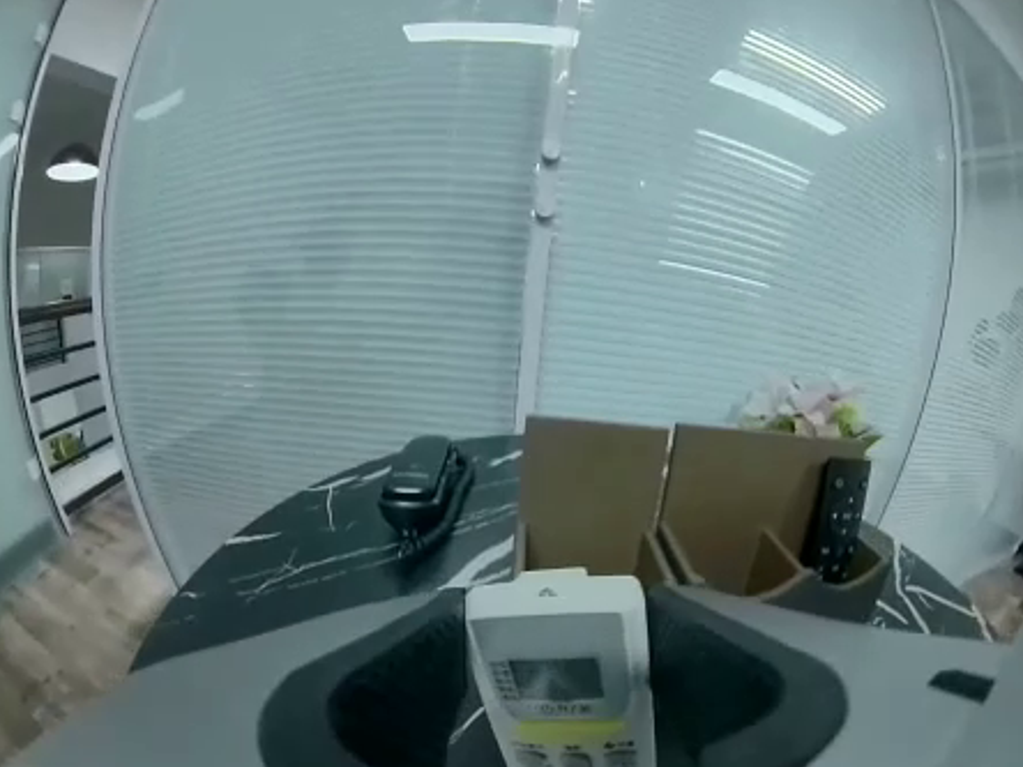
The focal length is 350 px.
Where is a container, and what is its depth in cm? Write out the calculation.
Pixel: (602, 498)
Endpoints: (522, 496), (656, 506)
Span in the image = √((656 - 522)² + (506 - 496)²) = 134 px
Actual span ≈ 7.8 cm
Depth = focal length · actual span / span in the image = 350 · 7.8 / 134 = 20.4 cm
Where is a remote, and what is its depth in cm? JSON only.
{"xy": [563, 699], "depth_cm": 7.2}
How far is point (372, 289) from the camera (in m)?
0.548
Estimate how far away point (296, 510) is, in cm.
32.2
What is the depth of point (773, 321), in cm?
62.5
